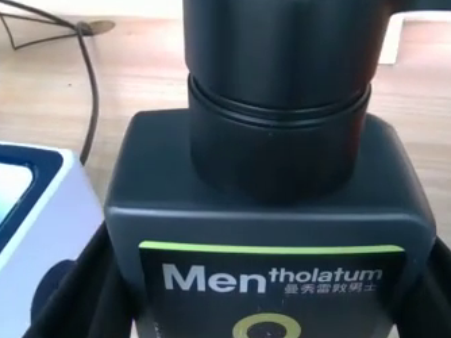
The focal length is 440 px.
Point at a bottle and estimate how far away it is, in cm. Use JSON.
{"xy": [272, 222], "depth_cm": 8.2}
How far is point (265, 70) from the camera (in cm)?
6.7
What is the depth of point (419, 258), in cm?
8.9
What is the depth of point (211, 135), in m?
0.078
